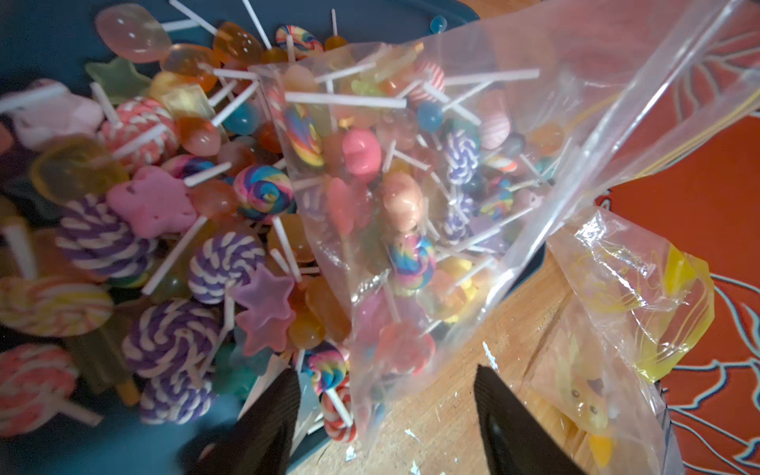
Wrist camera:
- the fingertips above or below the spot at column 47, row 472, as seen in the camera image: above
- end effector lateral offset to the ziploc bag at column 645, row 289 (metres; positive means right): 0.279
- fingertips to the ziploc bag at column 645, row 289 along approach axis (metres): 0.164
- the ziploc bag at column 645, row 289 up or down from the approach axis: down
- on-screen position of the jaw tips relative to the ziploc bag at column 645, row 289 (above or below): below
